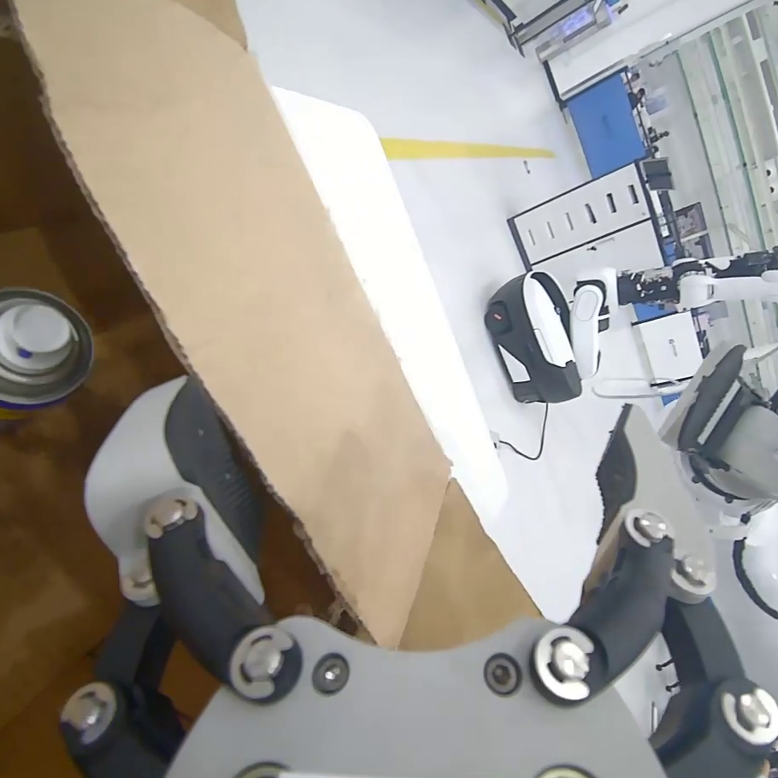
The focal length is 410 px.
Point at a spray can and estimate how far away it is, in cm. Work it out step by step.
Pixel: (20, 355)
Endpoints: (9, 289), (29, 412)
Span in the image = sqrt((29 - 9)^2 + (412 - 289)^2) = 125 px
Real span ≈ 4.5 cm
Distance = focal length * real span / span in the image = 410 * 4.5 / 125 = 14.8 cm
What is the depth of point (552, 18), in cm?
393.0
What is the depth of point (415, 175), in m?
1.944
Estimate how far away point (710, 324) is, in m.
5.443
